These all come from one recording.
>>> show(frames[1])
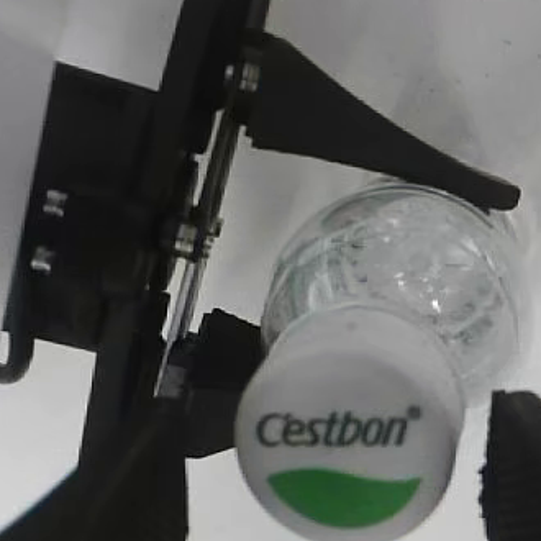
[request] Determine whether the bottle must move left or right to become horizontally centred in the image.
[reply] left
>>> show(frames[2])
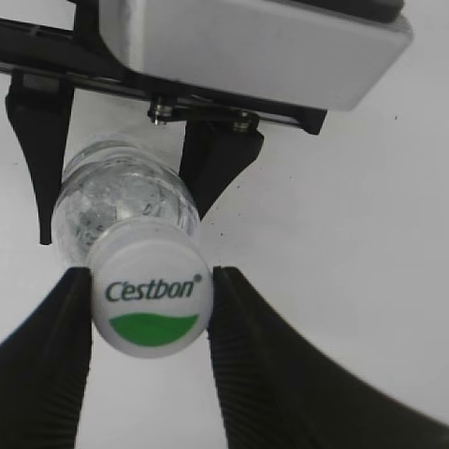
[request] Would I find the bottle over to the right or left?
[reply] left
